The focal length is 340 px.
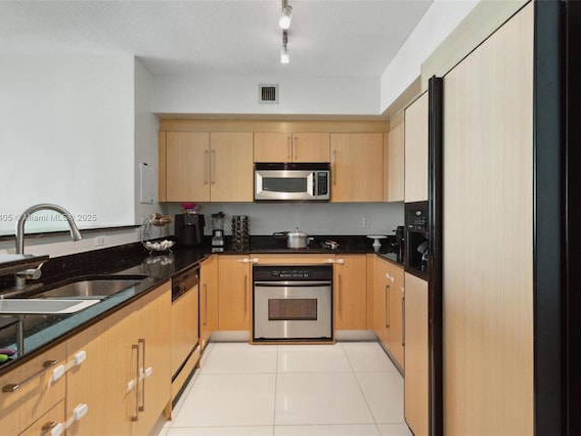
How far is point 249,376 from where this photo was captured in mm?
2574

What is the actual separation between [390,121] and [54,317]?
10.5ft

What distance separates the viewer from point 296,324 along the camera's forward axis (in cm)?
317

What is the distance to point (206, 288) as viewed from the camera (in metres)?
3.04

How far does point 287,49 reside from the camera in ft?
8.91

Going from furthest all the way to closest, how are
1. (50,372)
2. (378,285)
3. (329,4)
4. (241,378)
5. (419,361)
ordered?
1. (378,285)
2. (241,378)
3. (329,4)
4. (419,361)
5. (50,372)

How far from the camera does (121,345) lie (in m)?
1.40

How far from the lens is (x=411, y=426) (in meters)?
1.75

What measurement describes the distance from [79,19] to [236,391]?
2.75 m

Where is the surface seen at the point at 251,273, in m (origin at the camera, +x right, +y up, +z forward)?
(-0.37, -0.52, 3.18)

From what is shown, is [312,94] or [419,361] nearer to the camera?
[419,361]

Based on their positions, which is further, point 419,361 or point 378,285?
point 378,285

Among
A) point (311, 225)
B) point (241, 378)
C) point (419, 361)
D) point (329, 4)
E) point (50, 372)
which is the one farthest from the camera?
point (311, 225)

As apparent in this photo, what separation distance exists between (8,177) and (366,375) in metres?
3.23

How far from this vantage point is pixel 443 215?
1.42 metres

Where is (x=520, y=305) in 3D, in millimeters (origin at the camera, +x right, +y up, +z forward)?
(649, -247, 960)

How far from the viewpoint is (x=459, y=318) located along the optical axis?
4.24 ft

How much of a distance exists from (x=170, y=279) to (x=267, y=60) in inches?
79.3

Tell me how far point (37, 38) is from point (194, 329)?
2.47 m

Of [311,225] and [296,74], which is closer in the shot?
[296,74]

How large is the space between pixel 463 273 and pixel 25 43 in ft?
11.1

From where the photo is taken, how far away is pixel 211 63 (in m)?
3.00

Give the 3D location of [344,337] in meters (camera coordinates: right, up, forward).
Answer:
(0.52, -1.14, 3.26)
